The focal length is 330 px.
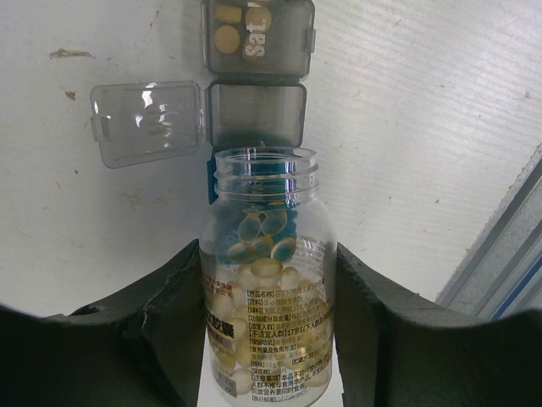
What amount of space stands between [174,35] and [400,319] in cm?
13.2

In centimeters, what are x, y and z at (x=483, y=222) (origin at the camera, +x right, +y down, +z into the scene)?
(12.9, 1.0, 20.0)

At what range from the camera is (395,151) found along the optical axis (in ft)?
0.558

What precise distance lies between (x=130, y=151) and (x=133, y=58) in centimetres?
4.7

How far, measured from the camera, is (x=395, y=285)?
9.2cm

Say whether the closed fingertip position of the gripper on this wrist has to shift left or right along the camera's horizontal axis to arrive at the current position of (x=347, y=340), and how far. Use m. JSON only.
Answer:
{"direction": "right", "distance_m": 0.024}

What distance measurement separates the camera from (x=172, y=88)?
4.63 inches

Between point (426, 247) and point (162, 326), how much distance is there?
0.173m

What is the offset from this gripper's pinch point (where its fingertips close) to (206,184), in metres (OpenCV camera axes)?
(-0.033, -0.029, 0.018)

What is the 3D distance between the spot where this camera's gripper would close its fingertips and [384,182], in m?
0.074

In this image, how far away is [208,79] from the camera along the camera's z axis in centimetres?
14.4

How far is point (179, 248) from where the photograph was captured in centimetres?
18.4

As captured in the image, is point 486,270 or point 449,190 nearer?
point 449,190

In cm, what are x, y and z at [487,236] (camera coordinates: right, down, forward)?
(13.6, 1.9, 20.8)

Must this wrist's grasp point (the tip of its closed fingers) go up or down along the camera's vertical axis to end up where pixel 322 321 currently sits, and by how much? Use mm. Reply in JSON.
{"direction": "down", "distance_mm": 21}

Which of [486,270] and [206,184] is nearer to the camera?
[206,184]

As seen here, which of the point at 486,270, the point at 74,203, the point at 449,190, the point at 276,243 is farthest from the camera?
the point at 486,270

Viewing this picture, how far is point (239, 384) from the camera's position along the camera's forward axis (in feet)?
0.366

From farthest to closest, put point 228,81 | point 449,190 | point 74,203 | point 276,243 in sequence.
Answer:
point 449,190
point 74,203
point 228,81
point 276,243

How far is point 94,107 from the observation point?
0.341 ft

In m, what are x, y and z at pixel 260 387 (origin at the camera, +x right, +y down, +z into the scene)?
(-0.004, 0.060, 0.109)

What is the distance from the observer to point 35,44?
13.0cm

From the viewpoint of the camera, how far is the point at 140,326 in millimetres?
69

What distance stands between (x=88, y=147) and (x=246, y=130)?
0.247ft

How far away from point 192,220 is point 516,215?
0.645ft
